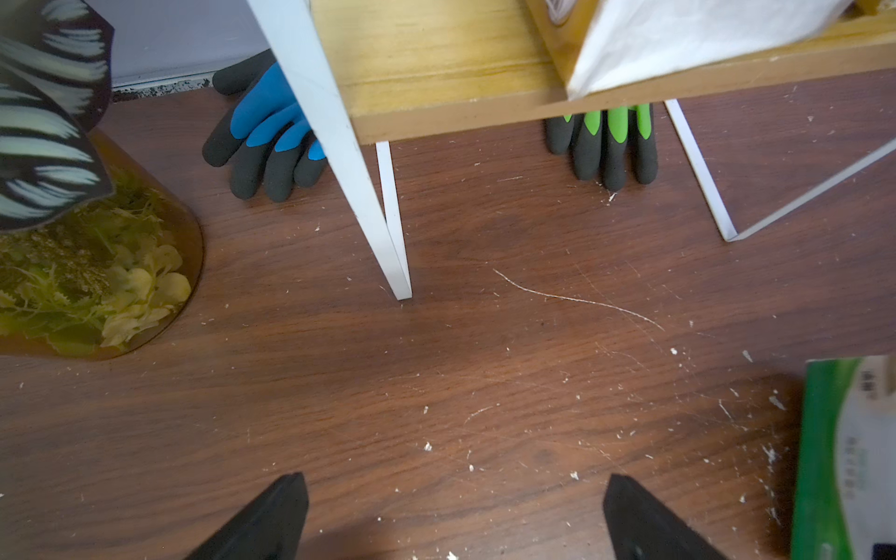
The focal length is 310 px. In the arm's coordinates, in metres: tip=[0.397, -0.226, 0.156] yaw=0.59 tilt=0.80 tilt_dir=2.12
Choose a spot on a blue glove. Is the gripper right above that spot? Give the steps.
Blue glove: pixel (262, 133)
Where the gripper would land: (441, 445)
Offset right in the picture ≈ -0.150 m
Offset up in the picture ≈ 0.227 m
Picture right, in the arm's axes = (cos(yaw), sin(yaw)) = (cos(0.59), sin(0.59)) = (0.831, 0.556)
Picture up, in the arm's axes = (-sin(yaw), cos(yaw)) = (-0.556, 0.831)
Move = offset right × picture right + offset up × picture up = -0.150 × (0.831, 0.556) + 0.227 × (-0.556, 0.831) = (-0.251, 0.105) m
Goal = tip + move = (0.397, -0.226) + (-0.251, 0.105) = (0.146, -0.121) m
Distance to move = √((-0.251)² + 0.105²) = 0.272 m
Lined up (within 0.02 m)? 0.272 ≥ 0.02, so no
